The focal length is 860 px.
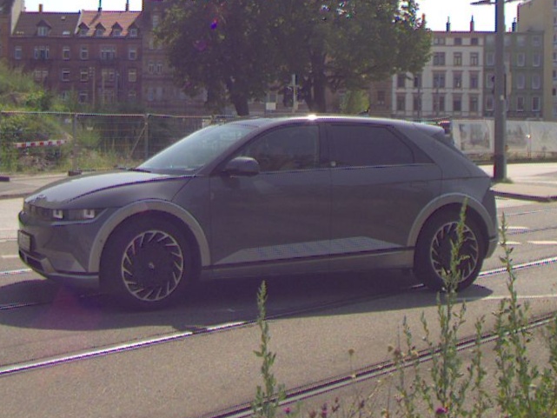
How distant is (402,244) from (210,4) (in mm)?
44907

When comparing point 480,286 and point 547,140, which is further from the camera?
point 547,140

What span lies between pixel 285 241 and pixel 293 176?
0.54m

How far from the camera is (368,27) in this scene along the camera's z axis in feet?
173

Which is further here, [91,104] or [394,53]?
[394,53]

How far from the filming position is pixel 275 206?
7.40 metres

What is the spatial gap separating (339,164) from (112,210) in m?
2.10

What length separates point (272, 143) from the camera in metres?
7.52

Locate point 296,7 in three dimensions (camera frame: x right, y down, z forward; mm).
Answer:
(1276, -13808, 60701)

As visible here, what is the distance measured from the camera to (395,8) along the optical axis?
5812 cm

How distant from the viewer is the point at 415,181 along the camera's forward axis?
809 centimetres

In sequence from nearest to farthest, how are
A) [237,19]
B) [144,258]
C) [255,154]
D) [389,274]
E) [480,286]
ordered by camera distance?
[144,258]
[255,154]
[480,286]
[389,274]
[237,19]

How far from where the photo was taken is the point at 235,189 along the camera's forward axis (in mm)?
7240

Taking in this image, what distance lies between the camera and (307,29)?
56.7m

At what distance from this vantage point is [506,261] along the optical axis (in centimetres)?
872

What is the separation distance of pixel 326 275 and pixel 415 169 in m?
1.31

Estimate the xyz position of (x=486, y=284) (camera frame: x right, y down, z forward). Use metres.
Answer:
(1.89, 0.65, 8.32)

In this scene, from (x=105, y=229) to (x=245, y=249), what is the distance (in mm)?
1182

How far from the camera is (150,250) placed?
691cm

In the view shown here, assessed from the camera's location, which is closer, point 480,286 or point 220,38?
point 480,286

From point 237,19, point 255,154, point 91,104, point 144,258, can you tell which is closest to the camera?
point 144,258

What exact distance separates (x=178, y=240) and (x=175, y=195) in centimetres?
36

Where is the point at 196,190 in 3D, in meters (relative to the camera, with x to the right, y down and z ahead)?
(-0.68, -0.15, 7.03)
